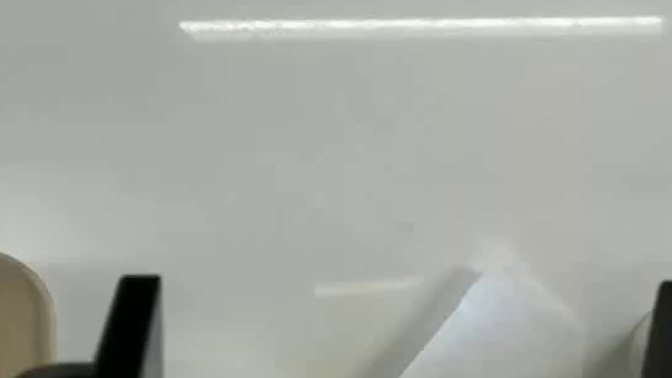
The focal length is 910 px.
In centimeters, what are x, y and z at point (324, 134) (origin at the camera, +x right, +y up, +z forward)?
(-0.6, 2.5, 41.6)

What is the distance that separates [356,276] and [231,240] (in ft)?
0.221

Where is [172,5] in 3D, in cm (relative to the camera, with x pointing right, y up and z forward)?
(-6.8, 7.6, 37.4)

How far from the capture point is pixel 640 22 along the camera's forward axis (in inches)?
17.80

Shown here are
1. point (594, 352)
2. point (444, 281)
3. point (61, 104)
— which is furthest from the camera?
point (594, 352)

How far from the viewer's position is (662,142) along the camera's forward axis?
0.479 metres

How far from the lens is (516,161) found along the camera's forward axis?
454 mm

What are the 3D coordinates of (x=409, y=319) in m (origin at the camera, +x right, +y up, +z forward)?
(0.036, -0.066, 0.464)

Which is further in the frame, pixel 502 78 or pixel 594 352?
pixel 594 352

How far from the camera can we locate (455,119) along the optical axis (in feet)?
1.429

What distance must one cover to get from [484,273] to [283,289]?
106 mm

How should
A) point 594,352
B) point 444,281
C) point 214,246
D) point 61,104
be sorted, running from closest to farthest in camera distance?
1. point 61,104
2. point 214,246
3. point 444,281
4. point 594,352

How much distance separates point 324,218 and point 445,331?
96mm

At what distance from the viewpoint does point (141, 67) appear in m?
0.377

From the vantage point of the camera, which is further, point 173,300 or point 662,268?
point 662,268

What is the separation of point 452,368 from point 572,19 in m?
0.185

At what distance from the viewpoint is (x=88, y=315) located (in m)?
0.403

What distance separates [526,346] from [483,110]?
5.35 inches

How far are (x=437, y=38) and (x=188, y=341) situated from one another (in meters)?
0.182

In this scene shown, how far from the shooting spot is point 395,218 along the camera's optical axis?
1.449 ft

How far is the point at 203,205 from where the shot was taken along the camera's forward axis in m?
0.406

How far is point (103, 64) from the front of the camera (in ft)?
1.218
